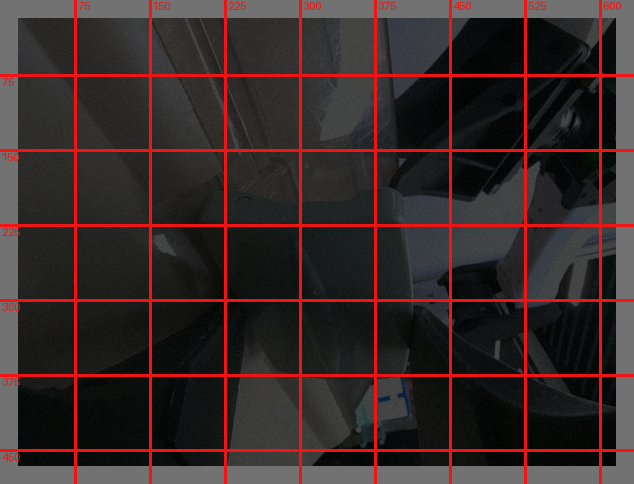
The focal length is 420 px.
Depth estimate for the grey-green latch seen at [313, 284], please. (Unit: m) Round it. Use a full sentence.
The distance between the camera and the grey-green latch seen at [313, 284] comes out to 0.11 metres.
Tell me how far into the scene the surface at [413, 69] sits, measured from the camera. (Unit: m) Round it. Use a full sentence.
Judging by eye, the surface at [413, 69] is 0.64 metres from the camera.
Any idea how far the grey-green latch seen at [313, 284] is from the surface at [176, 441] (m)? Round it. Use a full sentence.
The straight-line distance between the grey-green latch seen at [313, 284] and the surface at [176, 441] is 0.05 metres.
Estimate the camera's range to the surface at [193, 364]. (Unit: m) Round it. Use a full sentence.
The camera depth at the surface at [193, 364] is 0.09 metres.
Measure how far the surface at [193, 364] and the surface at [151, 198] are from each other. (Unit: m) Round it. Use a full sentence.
distance from the surface at [193, 364] to the surface at [151, 198] is roughly 0.04 metres
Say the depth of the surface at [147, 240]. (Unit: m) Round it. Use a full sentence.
Relative to the camera, the surface at [147, 240] sits at a depth of 0.11 metres.
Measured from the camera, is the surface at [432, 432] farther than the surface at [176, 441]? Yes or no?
Yes.
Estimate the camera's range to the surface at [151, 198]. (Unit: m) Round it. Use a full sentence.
The surface at [151, 198] is at a depth of 0.11 metres.
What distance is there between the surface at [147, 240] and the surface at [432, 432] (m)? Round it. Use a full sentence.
The segment joining the surface at [147, 240] and the surface at [432, 432] has a length of 0.09 metres.
